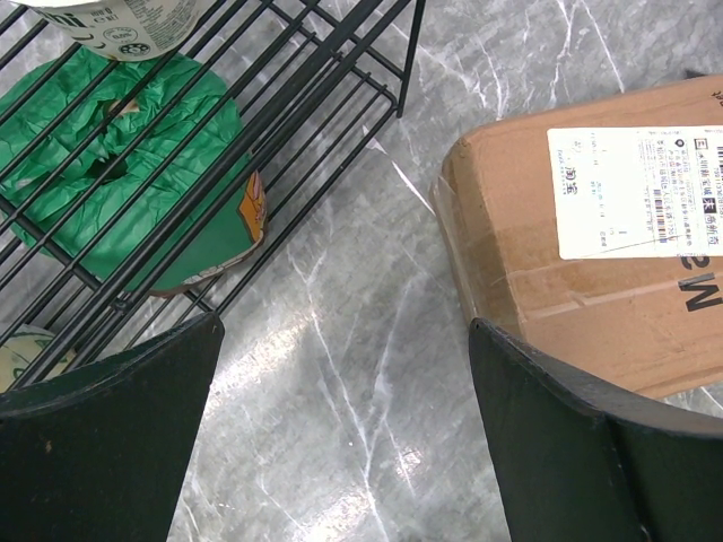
Camera's-eye view: which sideways move, left or right, would carry the gripper clear of the Chobani cup?
A. left
B. right
B
If the camera had to face the Chobani cup squarely, which way would it rotate, left or right?
A. right
B. left
B
Towing the Chobani cup and the green packet at pixel 232,234 away from the lens together, is the Chobani cup the trailing one?
A. yes
B. no
A
From the camera's perspective, should a hand pushing the green packet at pixel 232,234 sideways toward the gripper start on its right or left side?
A. left
B. right
A
If a depth map placed the green packet at pixel 232,234 at the distance where the Chobani cup really is, would the mapped distance for the green packet at pixel 232,234 be too high or too low?
A. too low
B. too high
A
